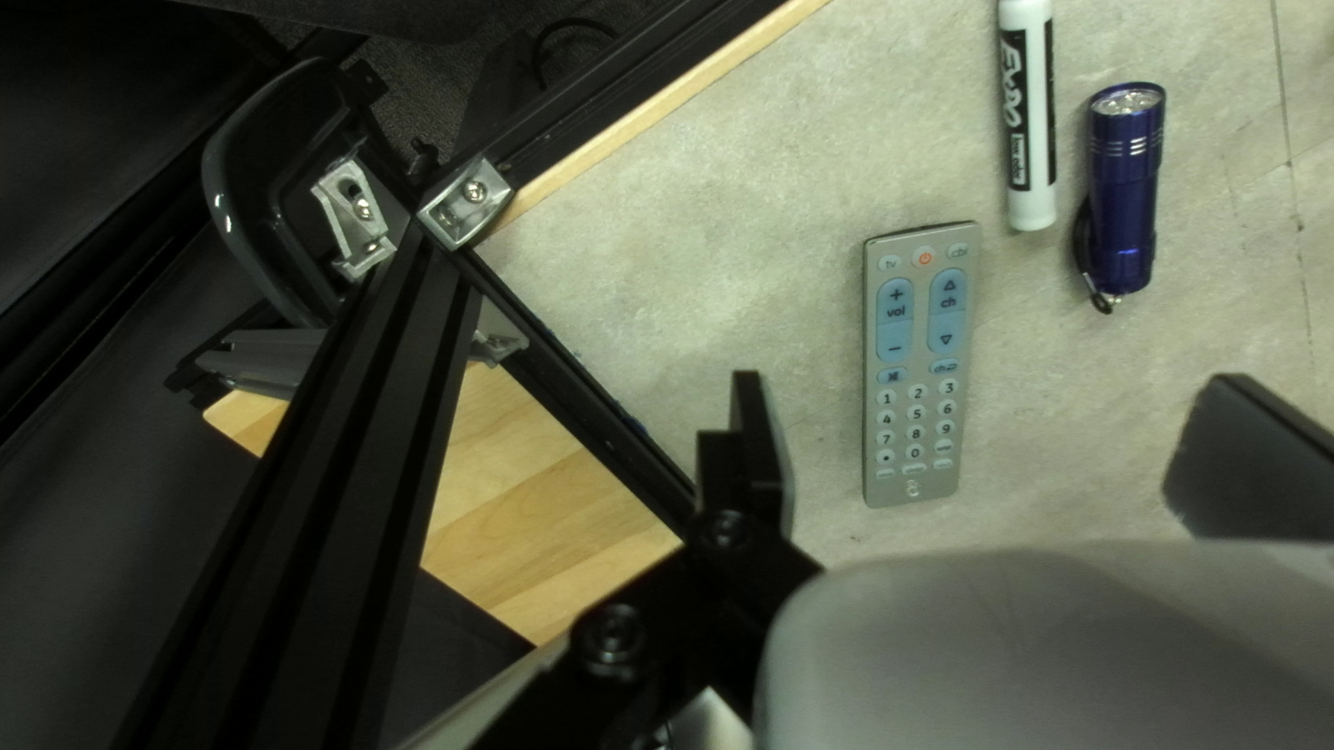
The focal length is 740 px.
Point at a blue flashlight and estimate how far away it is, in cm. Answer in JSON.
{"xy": [1114, 225], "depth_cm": 30.6}
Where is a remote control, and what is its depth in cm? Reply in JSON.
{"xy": [919, 259], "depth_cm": 30.8}
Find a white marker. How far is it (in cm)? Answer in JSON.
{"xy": [1030, 121], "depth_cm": 27.9}
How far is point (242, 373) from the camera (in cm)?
31.3
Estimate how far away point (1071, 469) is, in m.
0.424
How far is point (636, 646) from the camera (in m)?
0.094
